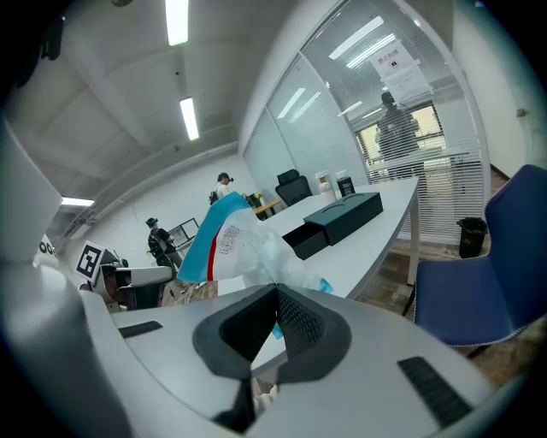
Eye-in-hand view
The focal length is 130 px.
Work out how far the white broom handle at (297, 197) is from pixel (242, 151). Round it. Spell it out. Not found
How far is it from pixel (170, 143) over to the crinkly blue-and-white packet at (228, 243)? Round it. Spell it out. Four hundred one centimetres
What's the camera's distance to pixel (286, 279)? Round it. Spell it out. Eleven centimetres
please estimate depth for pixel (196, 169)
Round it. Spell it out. Three hundred twenty-seven centimetres
